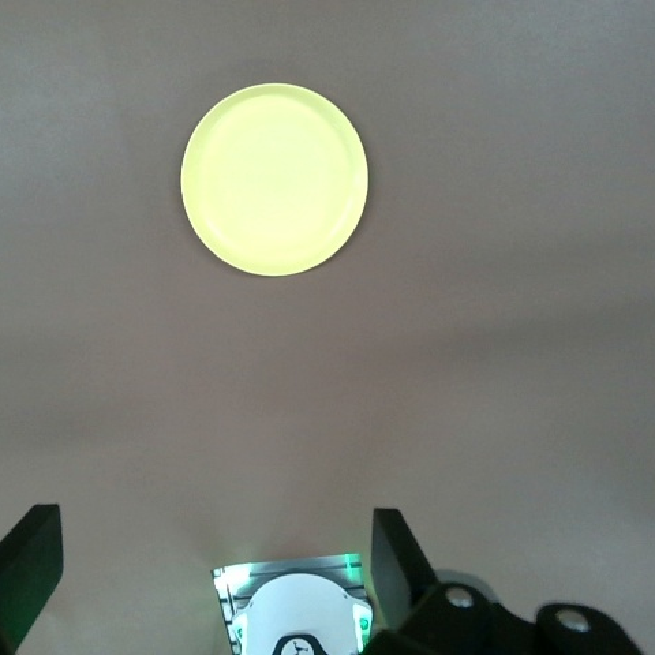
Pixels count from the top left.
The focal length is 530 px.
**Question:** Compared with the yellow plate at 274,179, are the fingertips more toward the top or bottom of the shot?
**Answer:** bottom

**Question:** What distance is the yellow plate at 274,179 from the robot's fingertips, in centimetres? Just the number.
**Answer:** 42.7

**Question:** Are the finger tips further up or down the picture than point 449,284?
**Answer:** down

